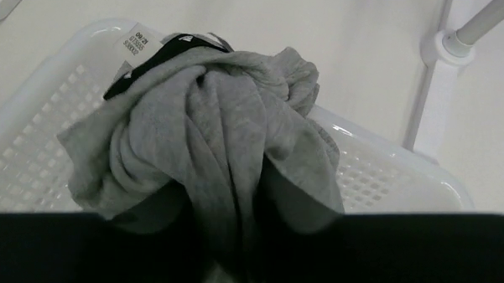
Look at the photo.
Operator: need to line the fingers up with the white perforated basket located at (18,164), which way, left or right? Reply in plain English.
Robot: To line up with the white perforated basket located at (18,164), the gripper must shift left.
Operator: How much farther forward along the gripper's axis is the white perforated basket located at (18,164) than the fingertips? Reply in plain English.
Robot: The fingertips would draw level with the white perforated basket located at (18,164) after a forward move of 4.8 cm.
